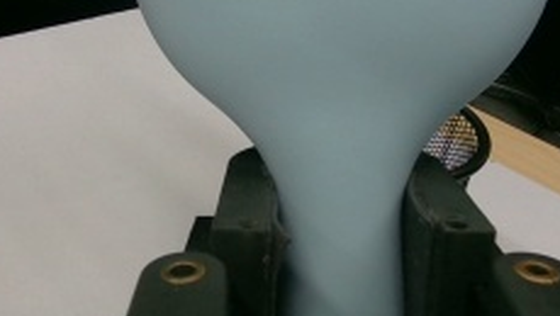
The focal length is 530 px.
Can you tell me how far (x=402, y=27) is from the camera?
7.9 cm

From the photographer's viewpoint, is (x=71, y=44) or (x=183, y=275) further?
(x=71, y=44)

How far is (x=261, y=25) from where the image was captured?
0.267 ft

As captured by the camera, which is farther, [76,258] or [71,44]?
[71,44]

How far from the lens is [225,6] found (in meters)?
0.082

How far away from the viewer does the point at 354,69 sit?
0.082m

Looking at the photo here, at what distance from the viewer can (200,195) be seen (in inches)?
13.52

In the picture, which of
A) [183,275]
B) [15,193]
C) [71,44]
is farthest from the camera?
[71,44]

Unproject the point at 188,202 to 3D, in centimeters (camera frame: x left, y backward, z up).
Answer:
(5.8, -33.7, -2.9)

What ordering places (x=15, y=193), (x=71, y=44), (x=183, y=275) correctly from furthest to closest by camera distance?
(x=71, y=44) → (x=15, y=193) → (x=183, y=275)

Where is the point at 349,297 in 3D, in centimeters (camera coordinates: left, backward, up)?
(-1.2, -8.8, -2.3)

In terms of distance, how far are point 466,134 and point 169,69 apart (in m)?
0.300

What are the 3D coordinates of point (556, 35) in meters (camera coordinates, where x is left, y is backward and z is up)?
(-0.809, -1.532, 0.360)

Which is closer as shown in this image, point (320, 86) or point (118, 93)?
point (320, 86)

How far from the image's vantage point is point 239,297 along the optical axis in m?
0.077

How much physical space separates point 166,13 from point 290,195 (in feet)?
0.119

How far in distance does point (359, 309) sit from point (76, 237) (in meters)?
0.254

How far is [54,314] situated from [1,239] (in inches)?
2.64

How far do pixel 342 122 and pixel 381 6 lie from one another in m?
0.019

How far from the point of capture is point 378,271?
8.9cm

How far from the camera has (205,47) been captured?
0.086 metres

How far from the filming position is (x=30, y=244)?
298mm

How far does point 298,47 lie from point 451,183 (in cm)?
3.5
